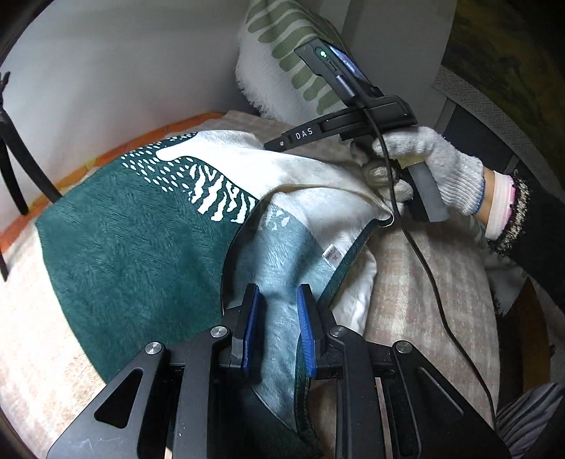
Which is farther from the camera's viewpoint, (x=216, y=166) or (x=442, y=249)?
(x=442, y=249)

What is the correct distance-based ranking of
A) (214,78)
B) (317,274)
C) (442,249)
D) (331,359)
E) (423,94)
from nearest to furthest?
(331,359), (317,274), (442,249), (214,78), (423,94)

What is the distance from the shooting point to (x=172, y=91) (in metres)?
0.300

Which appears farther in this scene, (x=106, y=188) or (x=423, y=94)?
(x=423, y=94)

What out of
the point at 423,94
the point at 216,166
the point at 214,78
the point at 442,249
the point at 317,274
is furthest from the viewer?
the point at 423,94

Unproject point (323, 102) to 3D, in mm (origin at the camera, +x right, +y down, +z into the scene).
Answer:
(90, -271, 384)

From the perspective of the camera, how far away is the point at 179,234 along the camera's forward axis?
0.363 feet

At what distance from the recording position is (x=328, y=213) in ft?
0.470

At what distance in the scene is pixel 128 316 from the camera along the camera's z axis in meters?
0.080

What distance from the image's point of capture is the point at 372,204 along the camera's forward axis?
17.6 cm

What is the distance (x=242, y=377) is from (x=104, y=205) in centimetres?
12.3

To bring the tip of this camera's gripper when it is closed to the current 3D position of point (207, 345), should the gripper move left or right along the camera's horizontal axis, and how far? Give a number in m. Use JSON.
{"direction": "left", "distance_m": 0.025}

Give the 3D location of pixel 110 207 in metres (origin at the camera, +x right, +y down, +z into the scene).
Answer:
(-0.103, -0.017, 0.103)

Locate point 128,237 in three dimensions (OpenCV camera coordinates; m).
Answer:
(-0.082, 0.001, 0.099)

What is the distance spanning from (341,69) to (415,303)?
203mm

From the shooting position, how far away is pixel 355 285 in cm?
13.8

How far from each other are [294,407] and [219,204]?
115 millimetres

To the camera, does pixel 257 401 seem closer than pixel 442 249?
Yes

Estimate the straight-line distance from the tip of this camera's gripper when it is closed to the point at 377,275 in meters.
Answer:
0.088

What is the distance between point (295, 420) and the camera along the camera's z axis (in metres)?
0.069

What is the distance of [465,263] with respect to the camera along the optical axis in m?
0.207

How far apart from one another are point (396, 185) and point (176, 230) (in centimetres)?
17.9

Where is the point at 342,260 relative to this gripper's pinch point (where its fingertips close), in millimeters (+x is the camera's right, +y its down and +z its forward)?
(40, -19, 2)

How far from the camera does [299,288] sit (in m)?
0.110

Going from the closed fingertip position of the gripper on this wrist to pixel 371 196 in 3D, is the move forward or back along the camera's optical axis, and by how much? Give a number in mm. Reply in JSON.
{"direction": "forward", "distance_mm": 51}

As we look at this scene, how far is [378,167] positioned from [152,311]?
0.666 ft

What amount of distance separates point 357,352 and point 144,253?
107 mm
